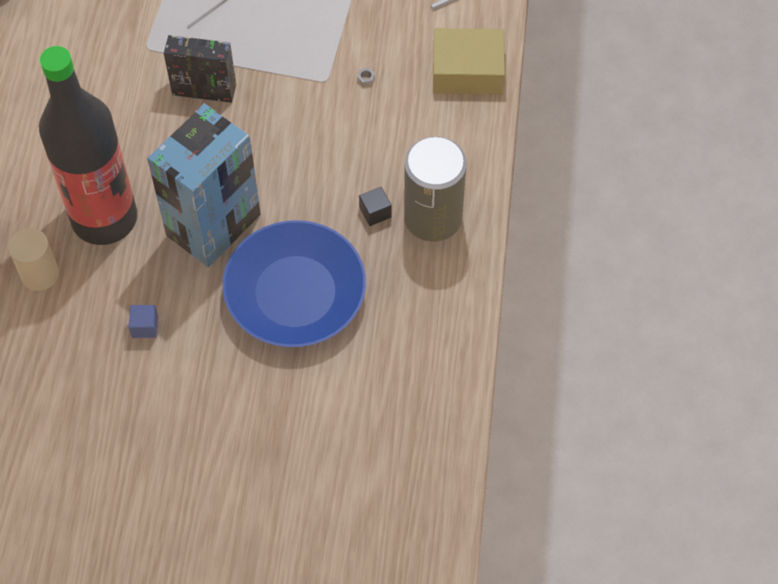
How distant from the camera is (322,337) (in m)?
1.738

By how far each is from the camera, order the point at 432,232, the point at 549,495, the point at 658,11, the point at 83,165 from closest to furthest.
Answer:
1. the point at 83,165
2. the point at 432,232
3. the point at 549,495
4. the point at 658,11

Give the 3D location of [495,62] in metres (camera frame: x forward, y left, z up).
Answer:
(1.883, -0.124, 0.266)

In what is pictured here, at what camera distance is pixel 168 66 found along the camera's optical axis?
1857mm

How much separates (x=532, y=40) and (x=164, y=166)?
4.604 ft

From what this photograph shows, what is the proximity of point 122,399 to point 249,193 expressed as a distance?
0.262 metres

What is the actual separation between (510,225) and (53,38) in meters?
1.038

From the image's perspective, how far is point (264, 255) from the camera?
5.905 feet

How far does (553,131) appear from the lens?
2854 mm

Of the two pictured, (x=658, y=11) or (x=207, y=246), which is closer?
(x=207, y=246)

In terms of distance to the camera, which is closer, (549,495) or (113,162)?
(113,162)

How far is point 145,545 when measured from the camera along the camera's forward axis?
165.5 centimetres

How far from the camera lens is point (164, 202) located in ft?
5.717

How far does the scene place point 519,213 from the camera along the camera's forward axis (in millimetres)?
2777

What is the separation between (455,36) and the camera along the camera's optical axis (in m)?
1.901

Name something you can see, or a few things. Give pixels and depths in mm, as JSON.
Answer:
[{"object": "nut", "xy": [367, 81], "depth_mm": 1907}, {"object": "cube", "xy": [143, 321], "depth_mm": 1742}]

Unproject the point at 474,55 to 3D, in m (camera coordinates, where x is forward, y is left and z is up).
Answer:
(1.888, -0.099, 0.275)

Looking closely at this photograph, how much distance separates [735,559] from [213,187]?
1.191 m
